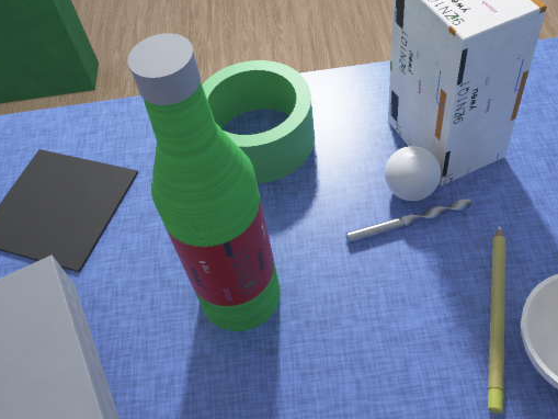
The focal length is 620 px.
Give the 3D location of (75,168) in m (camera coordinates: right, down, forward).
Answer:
(-0.182, -0.037, 0.554)

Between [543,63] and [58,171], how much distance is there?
452mm

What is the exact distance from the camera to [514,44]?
40.7cm

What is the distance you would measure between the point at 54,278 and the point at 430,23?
0.311 m

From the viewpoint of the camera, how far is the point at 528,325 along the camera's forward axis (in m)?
0.409

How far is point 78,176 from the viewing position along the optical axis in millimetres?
548

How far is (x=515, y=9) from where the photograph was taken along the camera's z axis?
1.290 ft

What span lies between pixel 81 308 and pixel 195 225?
0.580ft

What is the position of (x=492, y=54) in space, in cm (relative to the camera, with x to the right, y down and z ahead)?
(14.0, -10.2, 40.5)

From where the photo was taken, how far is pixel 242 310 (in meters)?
0.425

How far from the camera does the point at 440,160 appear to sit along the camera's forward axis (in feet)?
1.589

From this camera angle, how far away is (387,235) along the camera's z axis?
0.483 meters

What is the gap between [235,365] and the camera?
1.427 feet

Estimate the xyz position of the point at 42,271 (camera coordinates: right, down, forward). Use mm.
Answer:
(-167, 44, 440)

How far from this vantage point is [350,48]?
196.4 centimetres
